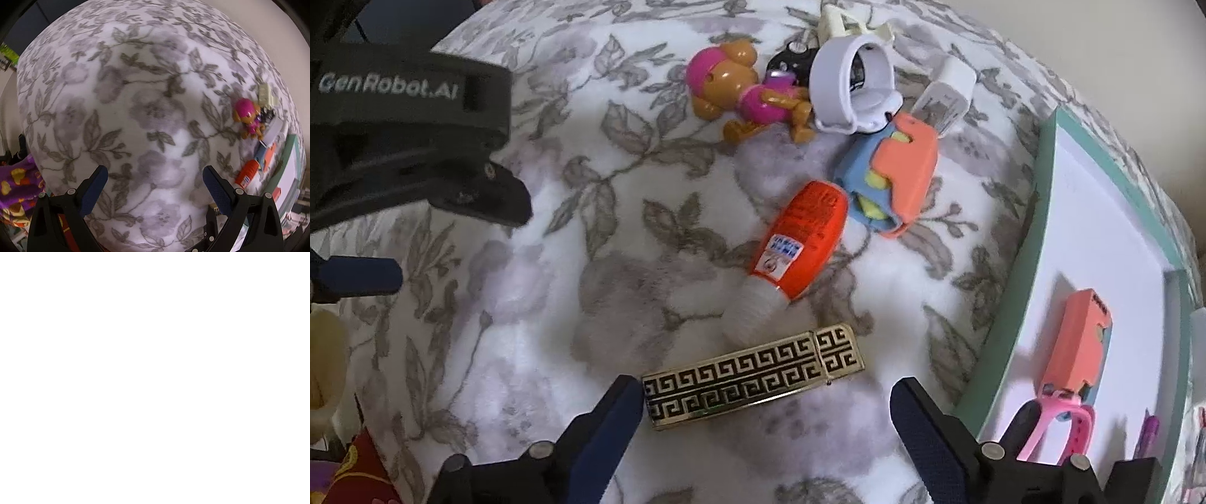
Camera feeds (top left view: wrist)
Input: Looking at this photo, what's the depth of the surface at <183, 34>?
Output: 171 mm.
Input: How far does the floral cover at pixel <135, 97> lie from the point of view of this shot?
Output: 151 mm.
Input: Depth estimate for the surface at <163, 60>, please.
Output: 160 mm.
